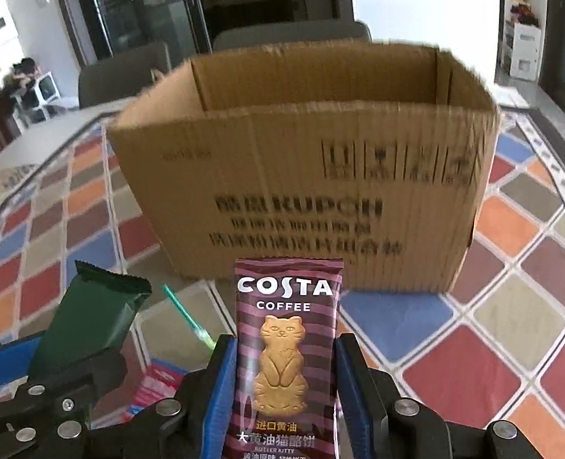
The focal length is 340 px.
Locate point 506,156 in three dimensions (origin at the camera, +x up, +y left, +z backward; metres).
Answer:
(0.100, -0.289, -0.363)

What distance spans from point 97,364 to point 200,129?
0.127 meters

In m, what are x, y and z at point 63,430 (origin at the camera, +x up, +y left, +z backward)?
(-0.047, 0.053, -0.058)

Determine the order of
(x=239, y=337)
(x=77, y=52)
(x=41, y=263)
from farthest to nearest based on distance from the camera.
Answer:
(x=77, y=52) > (x=41, y=263) > (x=239, y=337)

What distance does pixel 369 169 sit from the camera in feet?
0.560

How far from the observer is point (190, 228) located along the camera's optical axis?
0.773ft

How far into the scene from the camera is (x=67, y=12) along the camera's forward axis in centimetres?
135.1

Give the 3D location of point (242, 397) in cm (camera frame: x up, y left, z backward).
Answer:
(-5.4, 1.3, -10.0)

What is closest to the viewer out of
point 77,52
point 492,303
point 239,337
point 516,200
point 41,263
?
point 239,337

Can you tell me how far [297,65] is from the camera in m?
0.273

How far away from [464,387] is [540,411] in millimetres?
64

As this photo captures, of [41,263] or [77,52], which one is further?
[77,52]

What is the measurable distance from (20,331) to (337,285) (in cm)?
34.4

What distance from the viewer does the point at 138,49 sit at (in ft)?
2.739

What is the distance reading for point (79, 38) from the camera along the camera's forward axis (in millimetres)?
1484

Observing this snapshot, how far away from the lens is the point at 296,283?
126 millimetres

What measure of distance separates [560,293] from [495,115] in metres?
0.188

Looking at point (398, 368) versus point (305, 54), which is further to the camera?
point (305, 54)

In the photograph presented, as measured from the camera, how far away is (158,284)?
0.290 metres

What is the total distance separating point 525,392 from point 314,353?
0.177 metres

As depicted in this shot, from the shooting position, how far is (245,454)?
0.295 ft

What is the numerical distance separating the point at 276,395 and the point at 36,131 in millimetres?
1158

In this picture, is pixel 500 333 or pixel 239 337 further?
pixel 500 333
